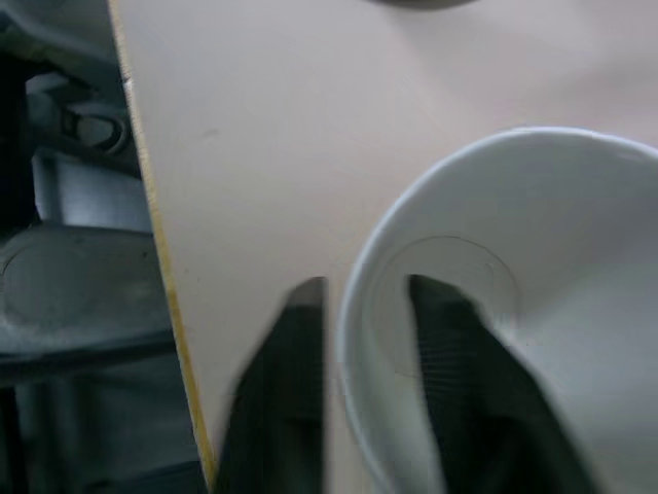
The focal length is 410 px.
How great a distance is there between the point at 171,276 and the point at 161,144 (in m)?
0.051

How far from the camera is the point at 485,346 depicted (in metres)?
0.070

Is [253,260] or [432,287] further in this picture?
[253,260]

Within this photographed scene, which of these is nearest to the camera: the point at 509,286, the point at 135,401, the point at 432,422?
the point at 432,422

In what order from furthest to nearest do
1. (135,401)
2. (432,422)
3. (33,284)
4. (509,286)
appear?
(135,401), (33,284), (509,286), (432,422)

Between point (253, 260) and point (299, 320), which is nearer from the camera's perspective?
point (299, 320)

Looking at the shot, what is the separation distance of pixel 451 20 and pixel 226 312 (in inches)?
5.70

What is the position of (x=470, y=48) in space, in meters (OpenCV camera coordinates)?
(0.058, -0.079, 0.160)

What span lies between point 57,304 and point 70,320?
14 millimetres

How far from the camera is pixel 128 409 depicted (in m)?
0.832

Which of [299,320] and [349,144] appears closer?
[299,320]

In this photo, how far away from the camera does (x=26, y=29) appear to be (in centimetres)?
28.1

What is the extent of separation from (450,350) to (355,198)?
0.089 m

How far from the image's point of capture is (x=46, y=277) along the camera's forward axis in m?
0.256

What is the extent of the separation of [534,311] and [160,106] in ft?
0.509

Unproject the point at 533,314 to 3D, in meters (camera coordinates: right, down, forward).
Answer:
(0.068, 0.022, 0.132)

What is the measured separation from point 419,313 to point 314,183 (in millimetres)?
82

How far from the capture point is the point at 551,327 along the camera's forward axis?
0.130m

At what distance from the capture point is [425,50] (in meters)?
0.161

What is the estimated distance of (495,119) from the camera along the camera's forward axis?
0.156 meters

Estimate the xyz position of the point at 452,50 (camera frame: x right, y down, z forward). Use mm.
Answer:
(51, -78, 160)

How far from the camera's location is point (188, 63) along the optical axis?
15.9 cm

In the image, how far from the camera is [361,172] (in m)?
0.154
